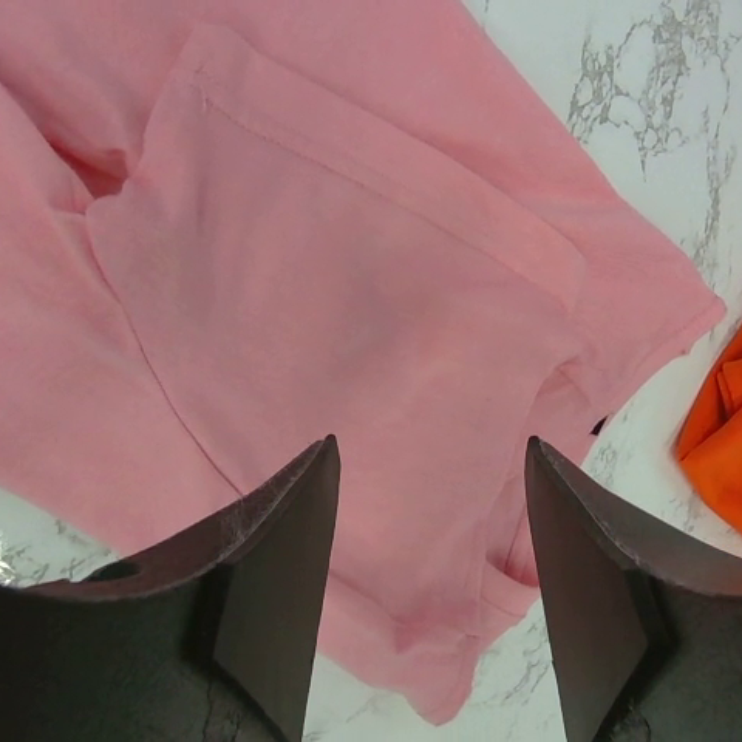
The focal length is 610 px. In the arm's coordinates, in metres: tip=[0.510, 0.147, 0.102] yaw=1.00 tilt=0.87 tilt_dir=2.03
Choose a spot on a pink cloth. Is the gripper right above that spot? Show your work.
Pink cloth: pixel (252, 228)
Going straight down, the gripper lands at: (311, 400)
Error right in the image ≈ -0.019 m
Error up in the image ≈ 0.061 m
Image right, in the arm's axes = (cos(yaw), sin(yaw)) = (cos(1.00), sin(1.00)) = (0.540, 0.841)
Image up, in the arm's axes = (-sin(yaw), cos(yaw)) = (-0.841, 0.540)
Move = error right × image right + error up × image up = -0.019 × (0.540, 0.841) + 0.061 × (-0.841, 0.540) = (-0.062, 0.017) m
Goal = tip + move = (0.510, 0.147) + (-0.062, 0.017) = (0.448, 0.164) m
Distance to move = √((-0.062)² + 0.017²) = 0.064 m
Lined up (within 0.02 m)? 0.064 ≥ 0.02, so no
